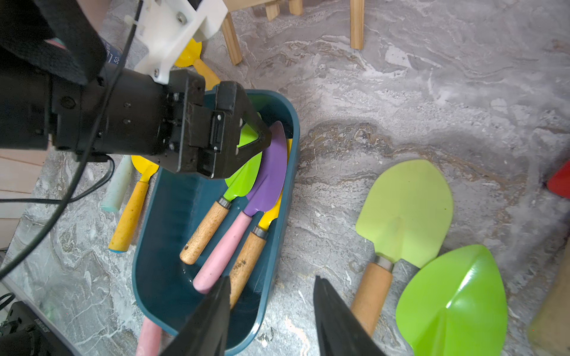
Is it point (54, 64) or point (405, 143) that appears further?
point (405, 143)

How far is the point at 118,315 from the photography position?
30.1 centimetres

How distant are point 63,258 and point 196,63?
1.359 ft

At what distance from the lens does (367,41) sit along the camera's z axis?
10.13 inches

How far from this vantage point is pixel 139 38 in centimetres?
14.3

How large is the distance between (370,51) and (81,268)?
557mm

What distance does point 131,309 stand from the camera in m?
0.296

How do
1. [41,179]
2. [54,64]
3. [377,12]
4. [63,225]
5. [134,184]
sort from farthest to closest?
[41,179] > [63,225] > [134,184] > [377,12] > [54,64]

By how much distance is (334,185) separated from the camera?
0.773ft

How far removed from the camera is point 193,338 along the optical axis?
0.060m

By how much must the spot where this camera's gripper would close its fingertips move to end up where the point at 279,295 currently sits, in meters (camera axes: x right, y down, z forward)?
(0.006, 0.079, 0.135)

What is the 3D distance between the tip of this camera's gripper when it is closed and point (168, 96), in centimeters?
13.6

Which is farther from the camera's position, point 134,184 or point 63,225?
point 63,225

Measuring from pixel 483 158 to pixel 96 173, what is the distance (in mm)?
585

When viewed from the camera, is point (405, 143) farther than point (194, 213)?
No

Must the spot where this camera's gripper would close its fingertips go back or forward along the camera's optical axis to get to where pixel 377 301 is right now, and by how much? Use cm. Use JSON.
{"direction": "forward", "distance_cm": 8.2}

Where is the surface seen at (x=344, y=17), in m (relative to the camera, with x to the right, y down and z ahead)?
(0.099, -0.204, 0.276)

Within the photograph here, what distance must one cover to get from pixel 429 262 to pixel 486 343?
0.208 feet

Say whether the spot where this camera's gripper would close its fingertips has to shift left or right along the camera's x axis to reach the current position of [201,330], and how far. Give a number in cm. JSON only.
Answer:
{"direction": "left", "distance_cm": 2.3}

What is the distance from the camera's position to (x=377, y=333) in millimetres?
193

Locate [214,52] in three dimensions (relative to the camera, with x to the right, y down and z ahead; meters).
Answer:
(-0.103, -0.200, 0.349)

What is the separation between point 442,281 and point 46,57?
0.305 m

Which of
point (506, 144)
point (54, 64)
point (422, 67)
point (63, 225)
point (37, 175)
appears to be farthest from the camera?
point (37, 175)

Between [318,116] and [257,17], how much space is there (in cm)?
20.7

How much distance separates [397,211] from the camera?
8.07 inches

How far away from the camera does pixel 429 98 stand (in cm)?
22.0

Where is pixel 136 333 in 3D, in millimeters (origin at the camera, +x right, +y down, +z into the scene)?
(-195, 211, 284)
